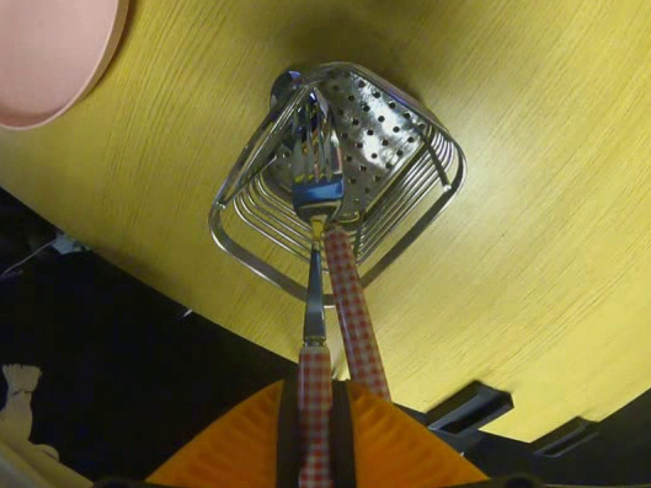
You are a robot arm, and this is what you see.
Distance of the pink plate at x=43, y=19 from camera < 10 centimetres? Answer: Nope.
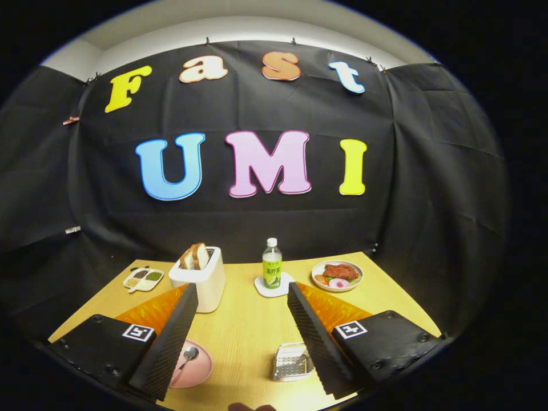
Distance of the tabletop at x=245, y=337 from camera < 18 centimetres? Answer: Nope.
